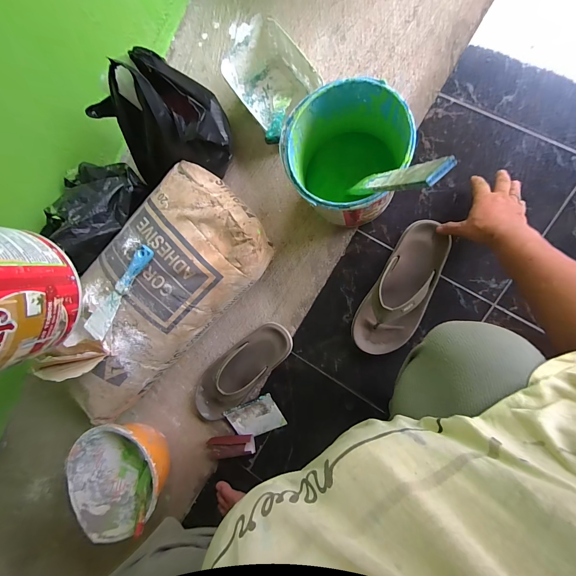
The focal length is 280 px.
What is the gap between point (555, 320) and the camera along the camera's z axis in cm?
34.4

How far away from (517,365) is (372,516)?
203mm

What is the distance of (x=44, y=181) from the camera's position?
1.924 feet

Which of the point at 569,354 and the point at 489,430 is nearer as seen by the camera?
the point at 489,430

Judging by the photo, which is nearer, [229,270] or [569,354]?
[569,354]

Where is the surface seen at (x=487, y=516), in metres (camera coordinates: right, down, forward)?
(0.132, 0.152, 0.188)

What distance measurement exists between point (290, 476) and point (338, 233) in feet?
1.48

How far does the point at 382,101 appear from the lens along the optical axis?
0.43 m

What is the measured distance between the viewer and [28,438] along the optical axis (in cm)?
84.3

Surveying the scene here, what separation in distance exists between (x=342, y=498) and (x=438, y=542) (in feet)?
0.28

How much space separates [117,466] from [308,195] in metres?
0.83

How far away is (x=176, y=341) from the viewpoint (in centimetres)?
57.6

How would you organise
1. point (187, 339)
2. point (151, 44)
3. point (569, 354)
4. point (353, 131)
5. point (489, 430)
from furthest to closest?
point (151, 44) > point (187, 339) > point (353, 131) > point (569, 354) > point (489, 430)

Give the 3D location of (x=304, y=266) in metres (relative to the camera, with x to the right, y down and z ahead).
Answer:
(0.036, -0.047, 0.627)

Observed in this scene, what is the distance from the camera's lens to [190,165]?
54.4cm

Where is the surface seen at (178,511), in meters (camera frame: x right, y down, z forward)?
(-0.281, 0.572, 0.726)

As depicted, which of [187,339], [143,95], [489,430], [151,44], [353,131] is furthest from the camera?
[151,44]

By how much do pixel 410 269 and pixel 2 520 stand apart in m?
1.40

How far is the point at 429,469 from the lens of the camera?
23.1 cm

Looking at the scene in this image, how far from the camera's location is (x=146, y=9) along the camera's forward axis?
2.032ft

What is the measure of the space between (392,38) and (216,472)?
1049mm

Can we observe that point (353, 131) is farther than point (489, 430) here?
Yes

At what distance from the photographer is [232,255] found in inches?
20.90
